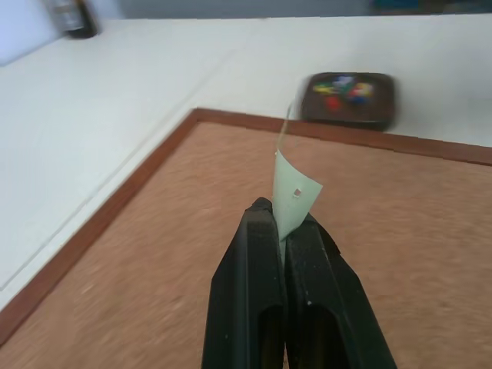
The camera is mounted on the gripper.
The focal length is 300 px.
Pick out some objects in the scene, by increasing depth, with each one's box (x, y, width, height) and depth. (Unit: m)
1. cork board: [0, 121, 492, 248]; 0.178 m
2. dark brown tray: [301, 72, 96, 59]; 0.266 m
3. colorful push pin: [351, 95, 15, 9]; 0.282 m
4. colorful push pin: [326, 96, 15, 15]; 0.283 m
5. colorful push pin: [357, 83, 16, 14]; 0.291 m
6. colorful push pin: [313, 84, 23, 11]; 0.303 m
7. colorful push pin: [334, 75, 20, 13]; 0.307 m
8. dark bottle: [50, 0, 48, 38]; 0.541 m

